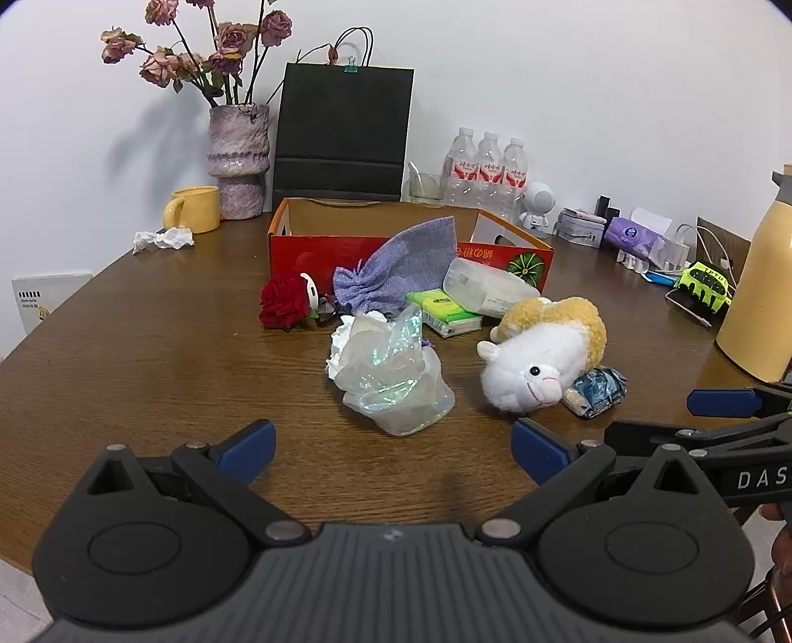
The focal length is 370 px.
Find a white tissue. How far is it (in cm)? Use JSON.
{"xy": [177, 237], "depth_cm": 51.8}
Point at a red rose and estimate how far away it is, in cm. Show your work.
Location: (284, 298)
Edge pixels: (284, 279), (284, 328)
Apparent size = 328 − 279 = 49 px
Physical size ≈ 4.4 cm
Distance = focal length × physical size ÷ apparent size = 370 × 4.4 ÷ 49 = 33.2 cm
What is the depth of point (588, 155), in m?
0.803
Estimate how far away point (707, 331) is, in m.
0.453
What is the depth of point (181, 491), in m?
0.080
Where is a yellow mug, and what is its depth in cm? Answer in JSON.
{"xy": [193, 208], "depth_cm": 56.5}
